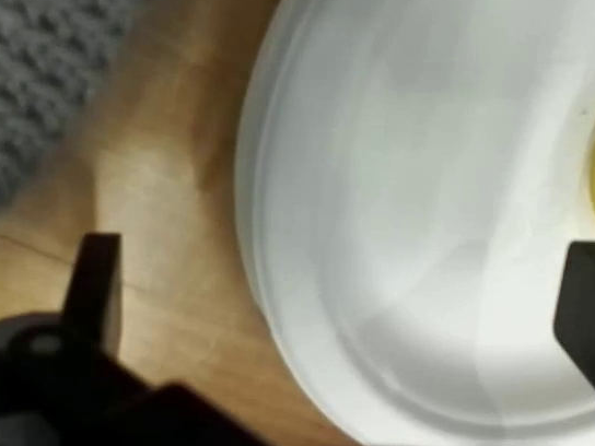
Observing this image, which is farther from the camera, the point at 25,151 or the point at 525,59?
the point at 525,59

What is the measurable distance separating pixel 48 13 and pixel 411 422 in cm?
11.5

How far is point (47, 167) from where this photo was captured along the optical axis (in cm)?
15.5

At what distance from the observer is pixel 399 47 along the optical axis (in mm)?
155

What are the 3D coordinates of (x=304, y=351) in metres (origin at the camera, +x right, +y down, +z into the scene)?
(0.001, 0.025, 0.161)

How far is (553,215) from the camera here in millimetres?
190

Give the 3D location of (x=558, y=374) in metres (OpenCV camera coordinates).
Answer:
(0.062, 0.036, 0.205)

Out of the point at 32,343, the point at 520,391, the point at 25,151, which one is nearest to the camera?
the point at 32,343

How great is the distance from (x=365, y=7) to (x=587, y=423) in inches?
4.83

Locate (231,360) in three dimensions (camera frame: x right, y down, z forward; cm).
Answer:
(-1.6, 3.2, 19.0)

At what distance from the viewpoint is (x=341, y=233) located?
6.40 inches

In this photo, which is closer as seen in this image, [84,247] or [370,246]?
[84,247]

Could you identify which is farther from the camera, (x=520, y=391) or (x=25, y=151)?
(x=520, y=391)

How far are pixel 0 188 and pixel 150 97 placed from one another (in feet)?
0.125

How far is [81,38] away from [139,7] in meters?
0.012

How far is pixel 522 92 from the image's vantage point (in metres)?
0.174

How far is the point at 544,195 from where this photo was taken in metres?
0.187

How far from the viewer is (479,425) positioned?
193mm

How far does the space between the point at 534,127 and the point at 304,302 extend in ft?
0.212

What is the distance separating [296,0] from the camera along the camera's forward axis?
0.140 meters

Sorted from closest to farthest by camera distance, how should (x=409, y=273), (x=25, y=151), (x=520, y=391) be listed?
(x=25, y=151) < (x=409, y=273) < (x=520, y=391)

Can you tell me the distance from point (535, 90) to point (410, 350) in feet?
0.203

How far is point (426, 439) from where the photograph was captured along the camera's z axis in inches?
7.29
